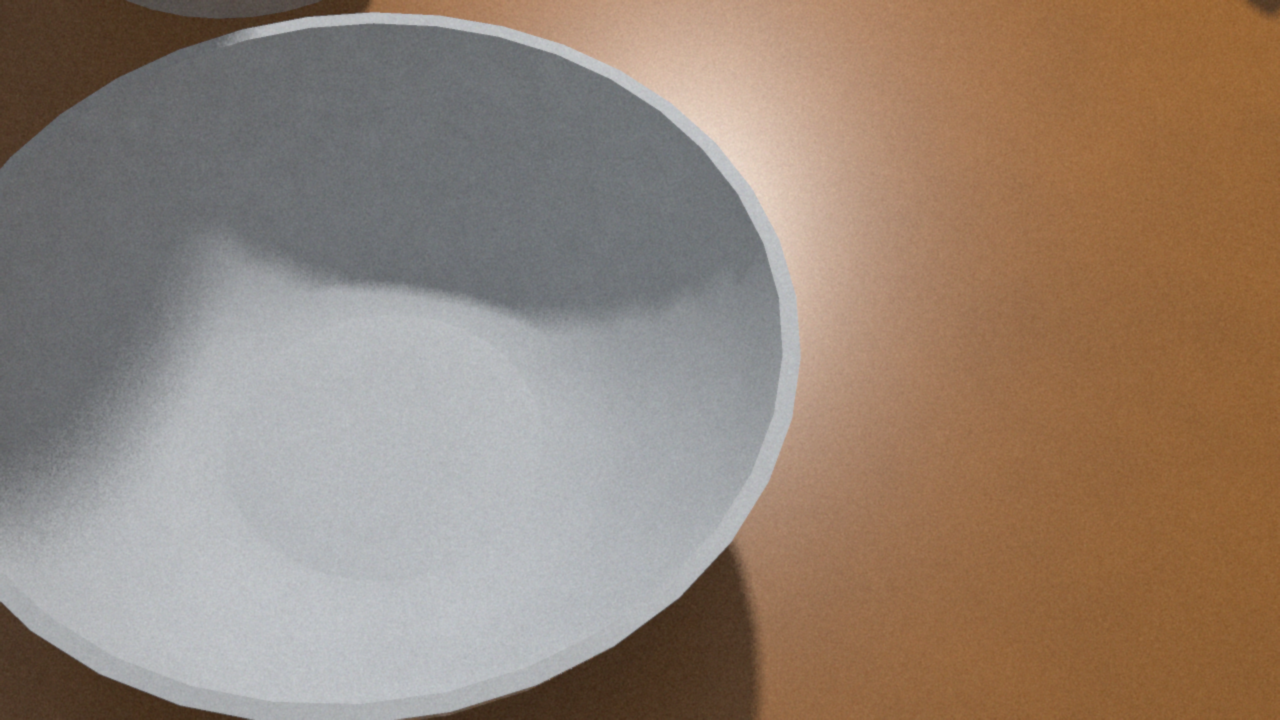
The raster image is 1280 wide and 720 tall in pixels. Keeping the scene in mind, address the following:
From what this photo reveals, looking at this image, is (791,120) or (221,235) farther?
(791,120)

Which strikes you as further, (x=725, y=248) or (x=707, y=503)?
(x=725, y=248)

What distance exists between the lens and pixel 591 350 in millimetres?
294

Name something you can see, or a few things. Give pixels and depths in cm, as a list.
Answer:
- bowl [376, 367]: 29.3 cm

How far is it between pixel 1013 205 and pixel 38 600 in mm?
214

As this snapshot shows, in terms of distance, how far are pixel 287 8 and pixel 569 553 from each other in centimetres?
16.0

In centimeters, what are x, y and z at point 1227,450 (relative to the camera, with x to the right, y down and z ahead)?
(11.5, 1.8, 29.9)

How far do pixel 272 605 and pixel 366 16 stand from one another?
0.369 feet

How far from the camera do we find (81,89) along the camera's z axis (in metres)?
0.336

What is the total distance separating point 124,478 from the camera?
26.8 centimetres

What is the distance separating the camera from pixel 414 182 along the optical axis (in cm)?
30.4

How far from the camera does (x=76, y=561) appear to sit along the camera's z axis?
9.66 inches

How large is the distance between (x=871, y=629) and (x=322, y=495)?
10.2 cm

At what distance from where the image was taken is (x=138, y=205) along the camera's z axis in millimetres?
285

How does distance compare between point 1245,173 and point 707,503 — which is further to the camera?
point 1245,173

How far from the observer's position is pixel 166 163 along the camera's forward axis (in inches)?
11.31

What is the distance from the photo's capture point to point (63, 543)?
247mm

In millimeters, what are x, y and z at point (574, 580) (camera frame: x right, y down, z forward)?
(-11, 38, 261)
